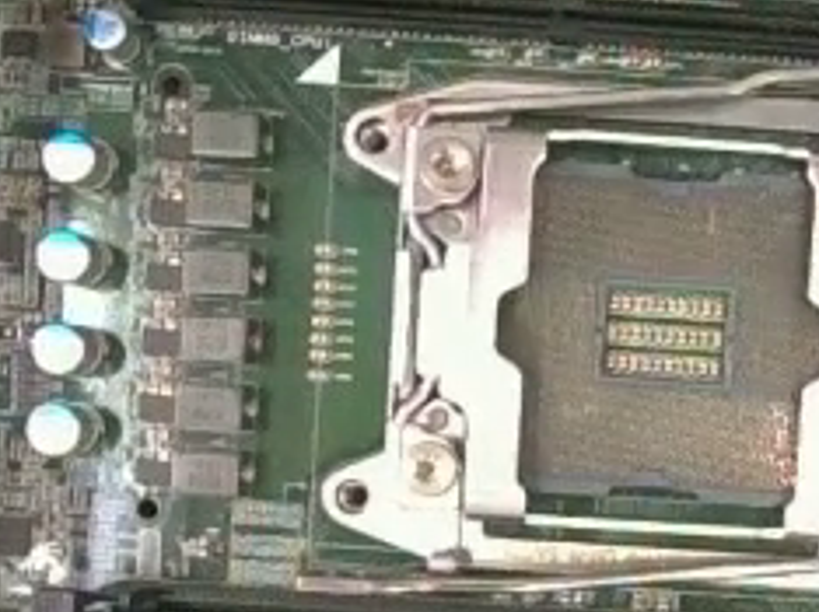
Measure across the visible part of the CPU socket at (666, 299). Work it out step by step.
Real span ≈ 7.5 cm
Endpoints: (661, 575), (671, 89)
Span in the image = √((671 − 661)² + (575 − 89)²) = 486 px
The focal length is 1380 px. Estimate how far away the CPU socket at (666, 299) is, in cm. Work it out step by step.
Distance = focal length × real span / span in the image = 1380 × 7.5 / 486 = 21.3 cm
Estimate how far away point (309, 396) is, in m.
0.216
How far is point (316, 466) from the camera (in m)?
0.217
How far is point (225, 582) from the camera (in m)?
0.218
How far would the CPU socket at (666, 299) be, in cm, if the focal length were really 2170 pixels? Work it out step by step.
Distance = focal length × real span / span in the image = 2170 × 7.5 / 486 = 33.5 cm
